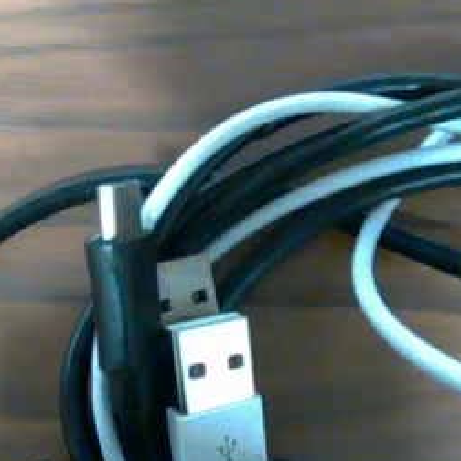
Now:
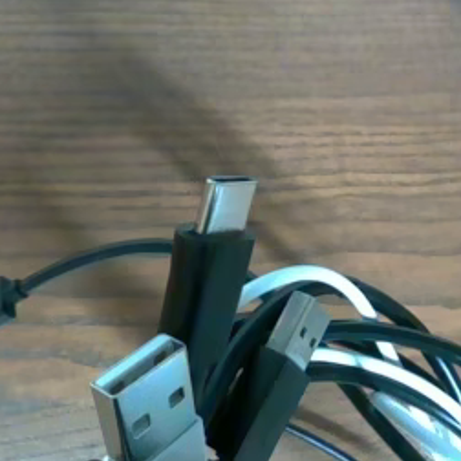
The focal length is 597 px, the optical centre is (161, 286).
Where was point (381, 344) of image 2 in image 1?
moved
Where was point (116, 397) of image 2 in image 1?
moved
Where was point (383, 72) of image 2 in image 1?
out of view
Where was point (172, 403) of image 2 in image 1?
on the gripper
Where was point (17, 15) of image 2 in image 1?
out of view
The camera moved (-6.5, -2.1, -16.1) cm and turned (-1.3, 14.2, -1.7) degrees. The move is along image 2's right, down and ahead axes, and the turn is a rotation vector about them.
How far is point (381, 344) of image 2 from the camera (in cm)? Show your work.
Match in image 1: it moved, so can't triangulate
Estimated depth ≈ 12.9 cm
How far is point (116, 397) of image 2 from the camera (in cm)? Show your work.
Match in image 1: it moved, so can't triangulate
Estimated depth ≈ 7.2 cm
